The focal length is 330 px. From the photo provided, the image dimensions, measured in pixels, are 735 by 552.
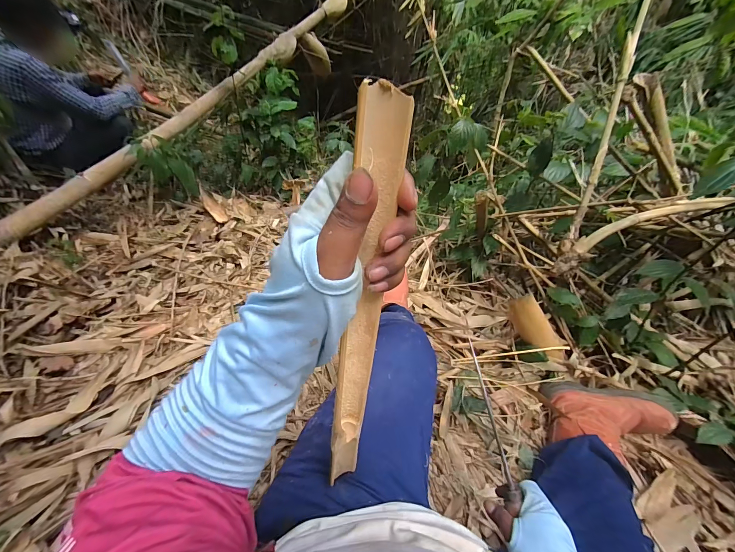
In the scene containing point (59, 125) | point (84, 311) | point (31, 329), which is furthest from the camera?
point (59, 125)

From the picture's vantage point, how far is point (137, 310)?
1019mm

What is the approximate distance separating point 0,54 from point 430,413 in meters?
2.062

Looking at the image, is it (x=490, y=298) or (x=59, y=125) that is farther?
(x=59, y=125)

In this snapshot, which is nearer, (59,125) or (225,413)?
(225,413)

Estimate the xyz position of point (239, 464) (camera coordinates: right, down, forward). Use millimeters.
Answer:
(-104, 153, 265)

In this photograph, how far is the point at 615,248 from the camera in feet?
3.154

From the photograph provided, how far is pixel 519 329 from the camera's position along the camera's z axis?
2.848 feet

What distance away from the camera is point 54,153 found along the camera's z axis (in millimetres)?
1600

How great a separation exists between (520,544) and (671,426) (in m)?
0.652

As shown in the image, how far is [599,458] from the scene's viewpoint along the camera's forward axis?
0.668 metres

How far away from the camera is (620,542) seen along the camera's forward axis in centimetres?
52.4

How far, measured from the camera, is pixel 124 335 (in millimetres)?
906

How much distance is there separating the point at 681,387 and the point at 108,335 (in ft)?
5.180

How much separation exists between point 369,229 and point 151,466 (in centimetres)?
24.0

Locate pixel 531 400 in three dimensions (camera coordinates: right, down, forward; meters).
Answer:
(0.437, 0.330, 0.866)

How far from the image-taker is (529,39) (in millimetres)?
2210

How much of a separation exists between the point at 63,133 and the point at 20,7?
0.505m

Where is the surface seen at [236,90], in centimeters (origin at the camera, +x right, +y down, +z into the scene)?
(-73.3, -103.5, 182.4)

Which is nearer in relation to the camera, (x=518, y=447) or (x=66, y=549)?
(x=66, y=549)

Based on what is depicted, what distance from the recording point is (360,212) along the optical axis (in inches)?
7.06

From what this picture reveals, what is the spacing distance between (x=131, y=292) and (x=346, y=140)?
1627 mm

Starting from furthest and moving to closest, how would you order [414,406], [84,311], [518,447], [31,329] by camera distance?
[84,311]
[31,329]
[518,447]
[414,406]
